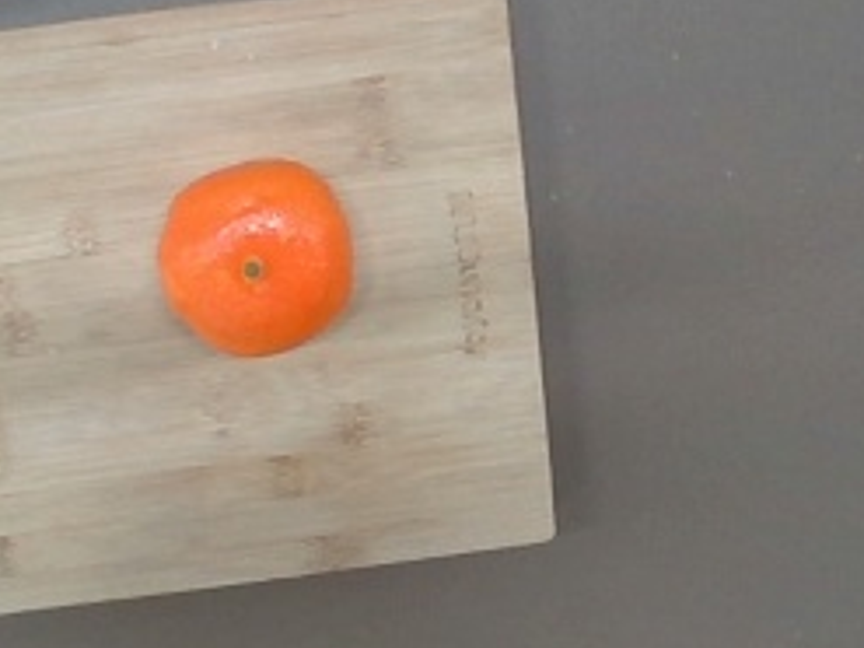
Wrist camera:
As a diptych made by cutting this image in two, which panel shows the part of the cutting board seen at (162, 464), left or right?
left

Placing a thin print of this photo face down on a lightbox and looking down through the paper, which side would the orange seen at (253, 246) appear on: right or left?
right

